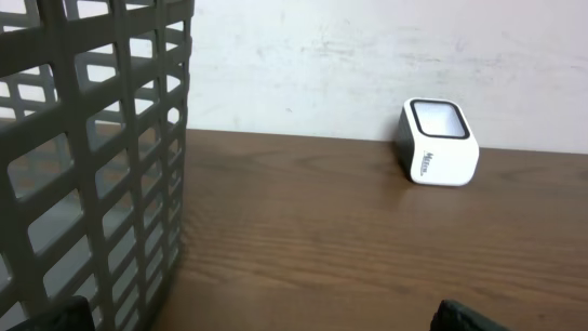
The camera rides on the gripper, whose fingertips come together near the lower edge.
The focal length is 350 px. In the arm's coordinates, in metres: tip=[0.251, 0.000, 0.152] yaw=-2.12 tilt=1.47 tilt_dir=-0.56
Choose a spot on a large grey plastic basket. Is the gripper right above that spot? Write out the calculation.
Large grey plastic basket: at (8, 68)
Going straight down, the gripper lands: below the image
Error right in the image ≈ -0.072 m
Error up in the image ≈ 0.035 m
Image right, in the arm's axes = (cos(yaw), sin(yaw)) = (cos(-2.12), sin(-2.12)) = (-0.522, -0.853)
Image up, in the arm's axes = (-sin(yaw), cos(yaw)) = (0.853, -0.522)
Move = error right × image right + error up × image up = -0.072 × (-0.522, -0.853) + 0.035 × (0.853, -0.522) = (0.067, 0.043) m
New position = tip + move = (0.251, 0.000) + (0.067, 0.043) = (0.318, 0.043) m
Length of the move = √(0.067² + 0.043²) = 0.080 m
Lined up (within 0.02 m)? 0.080 ≥ 0.02, so no
